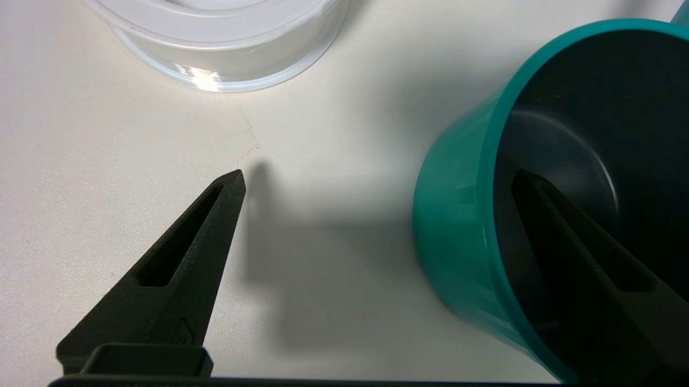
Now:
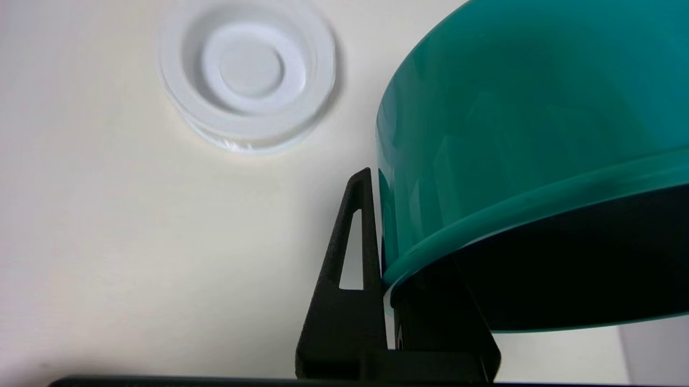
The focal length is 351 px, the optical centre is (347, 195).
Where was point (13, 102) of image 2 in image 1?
out of view
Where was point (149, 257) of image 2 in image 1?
[42, 245]
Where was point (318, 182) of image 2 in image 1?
[328, 141]
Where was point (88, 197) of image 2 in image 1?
out of view
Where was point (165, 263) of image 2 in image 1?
[69, 256]
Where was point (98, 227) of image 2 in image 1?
out of view
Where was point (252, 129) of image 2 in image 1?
[211, 34]
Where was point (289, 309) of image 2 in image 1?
[266, 343]
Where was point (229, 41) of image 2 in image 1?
out of view
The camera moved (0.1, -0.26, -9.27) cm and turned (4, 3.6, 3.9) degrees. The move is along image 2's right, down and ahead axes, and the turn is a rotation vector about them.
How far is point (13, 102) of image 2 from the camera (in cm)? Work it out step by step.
In image 1: out of view, so can't triangulate
Depth by eye ≈ 21.3 cm
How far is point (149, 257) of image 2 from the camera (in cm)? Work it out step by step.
In image 1: (42, 245)
Lens distortion: small
Corrected for the turn = (42, 245) rotated by (-4, -3.6, -3.9) degrees = (1, 297)
Disparity in x = 1 - 149 = -148 px
Pixels from centre = 1 - 347 = -346 px
Depth = (focal length * move right - pixels from centre * move ahead) / disparity = (351 * 0.1 - (-346) * (-9.27)) / (-148) = (35.1 - 3207.42) / (-148) = -3172.32 / (-148) = 21.4 cm
